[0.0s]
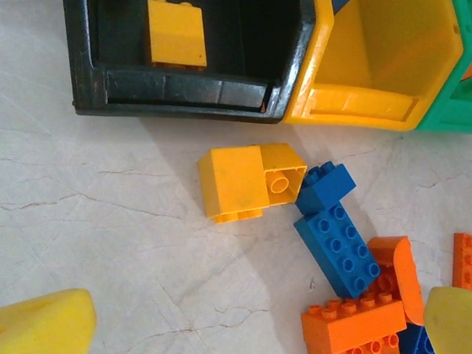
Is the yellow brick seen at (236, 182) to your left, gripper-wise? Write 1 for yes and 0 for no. 1
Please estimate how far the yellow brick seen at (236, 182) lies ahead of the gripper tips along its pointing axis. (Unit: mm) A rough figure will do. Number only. 105
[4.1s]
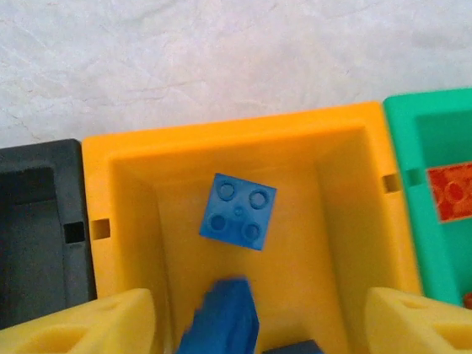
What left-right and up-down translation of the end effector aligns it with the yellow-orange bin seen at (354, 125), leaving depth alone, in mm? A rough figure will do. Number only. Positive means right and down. 39, -34
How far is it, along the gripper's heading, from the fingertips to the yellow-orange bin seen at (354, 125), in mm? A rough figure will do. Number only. 62
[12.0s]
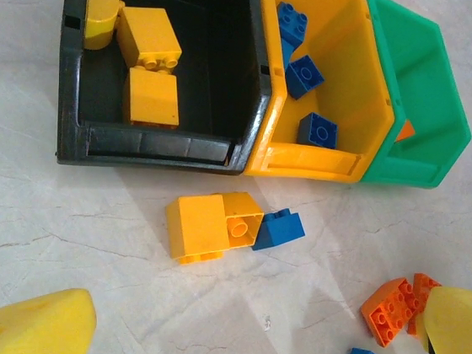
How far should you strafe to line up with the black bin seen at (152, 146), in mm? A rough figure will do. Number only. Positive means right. -66
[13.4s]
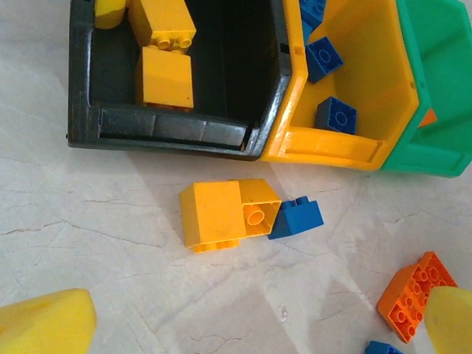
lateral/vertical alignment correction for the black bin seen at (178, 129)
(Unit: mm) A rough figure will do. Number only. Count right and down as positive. -48, -12
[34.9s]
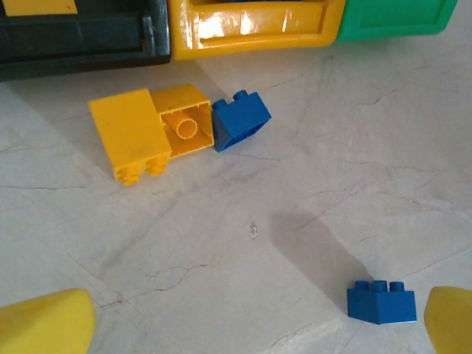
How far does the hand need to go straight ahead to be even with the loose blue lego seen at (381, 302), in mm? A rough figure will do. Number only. 84
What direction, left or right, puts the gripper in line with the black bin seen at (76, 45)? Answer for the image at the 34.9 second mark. left
